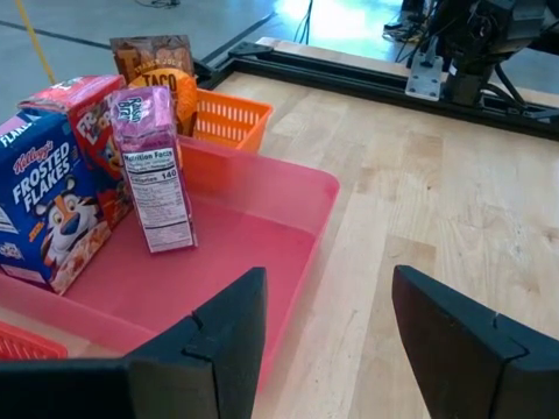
(1) Is the distance from the camera to the point at (x=27, y=213) smaller than the distance from the camera to the point at (x=471, y=395)? Reply YES or NO.
Solution: NO
(2) Is the distance from the camera to the point at (x=358, y=169) smaller than the distance from the camera to the point at (x=119, y=324)? Reply YES or NO.
Solution: NO
(3) Is the distance from the camera to the point at (x=28, y=234) smaller than the distance from the camera to the point at (x=338, y=109)? Reply YES or NO.
Solution: YES
(4) What's the depth to the point at (x=21, y=172)?
Solution: 238 mm
(5) Using depth, how far is the point at (x=119, y=324) from the point at (x=21, y=172)?
Solution: 113 mm
